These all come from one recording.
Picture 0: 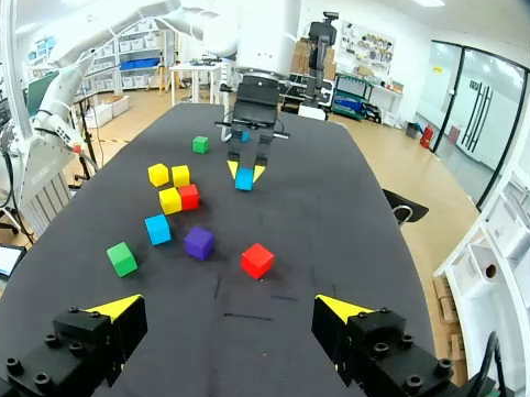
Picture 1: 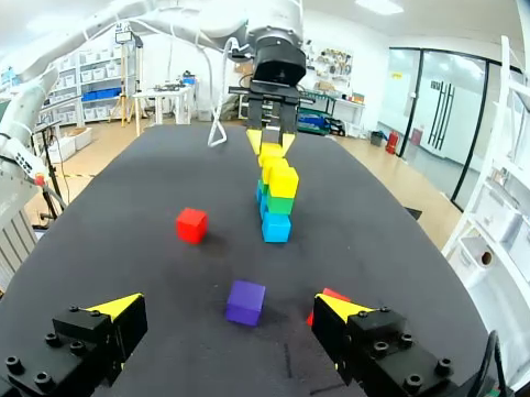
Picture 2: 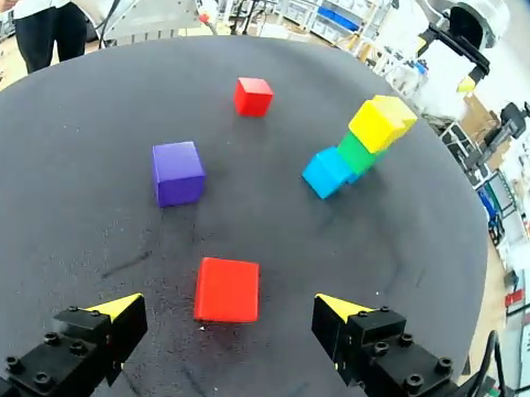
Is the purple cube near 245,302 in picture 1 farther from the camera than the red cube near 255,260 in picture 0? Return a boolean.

false

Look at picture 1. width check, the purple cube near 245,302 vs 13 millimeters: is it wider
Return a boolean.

true

